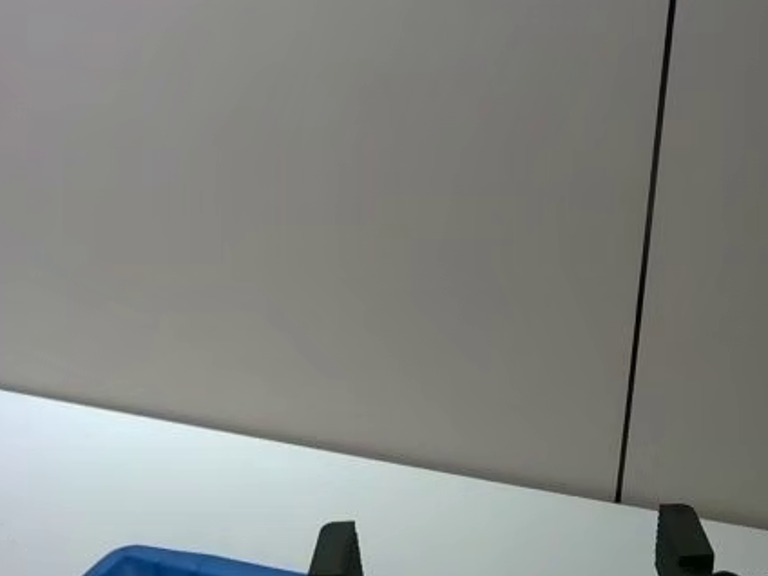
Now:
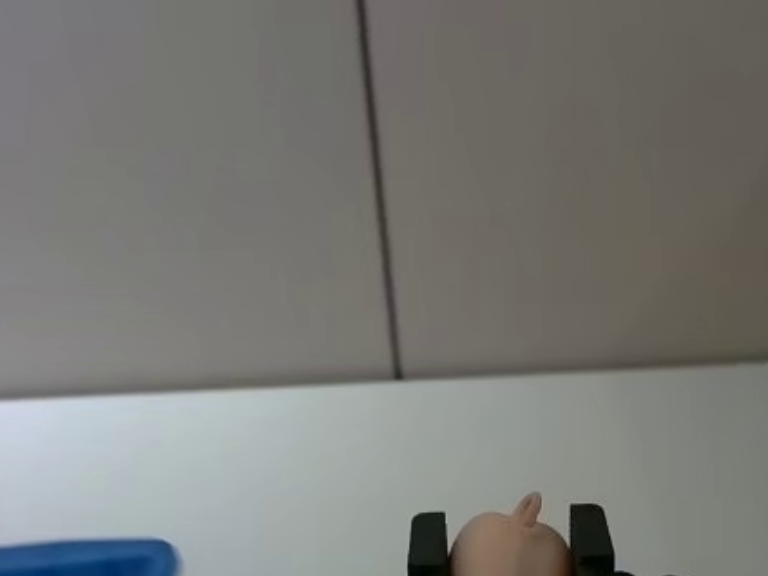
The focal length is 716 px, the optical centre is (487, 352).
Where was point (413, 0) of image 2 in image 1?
[700, 175]
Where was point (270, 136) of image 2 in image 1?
[552, 270]
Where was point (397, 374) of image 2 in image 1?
[617, 497]
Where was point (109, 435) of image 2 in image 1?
[365, 494]
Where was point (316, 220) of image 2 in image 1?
[574, 345]
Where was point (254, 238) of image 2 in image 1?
[518, 351]
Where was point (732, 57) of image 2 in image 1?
out of view
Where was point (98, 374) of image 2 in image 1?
[365, 438]
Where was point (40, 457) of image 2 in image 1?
[311, 499]
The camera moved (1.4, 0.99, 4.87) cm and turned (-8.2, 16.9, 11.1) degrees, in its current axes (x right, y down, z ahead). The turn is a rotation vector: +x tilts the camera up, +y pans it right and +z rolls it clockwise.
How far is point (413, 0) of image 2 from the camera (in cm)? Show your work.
Match in image 1: (700, 175)
Lens distortion: small
Without the rotation = (700, 175) rotated by (8.2, -16.9, -11.1) degrees = (441, 52)
Parallax in y = 52 - 0 = 52 px
Pixels from centre = 52 - 352 = -300 px
Depth = (focal length * move down - pixels from centre * move ahead) / parallax = (716 * 0.99 - (-300) * 4.87) / 52 = (708.84 - (-1461)) / 52 = 2169.84 / 52 = 41.7 cm
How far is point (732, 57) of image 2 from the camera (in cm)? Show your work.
Match in image 1: out of view, so can't triangulate
Depth by eye ~ 44.0 cm
